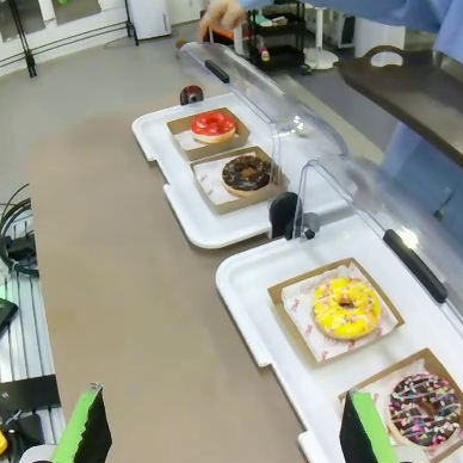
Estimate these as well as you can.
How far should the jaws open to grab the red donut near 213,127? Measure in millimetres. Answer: 91
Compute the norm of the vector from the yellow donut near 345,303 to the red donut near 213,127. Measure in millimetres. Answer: 480
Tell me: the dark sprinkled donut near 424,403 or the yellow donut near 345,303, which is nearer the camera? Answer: dark sprinkled donut
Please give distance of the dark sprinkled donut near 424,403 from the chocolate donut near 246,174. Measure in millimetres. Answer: 482
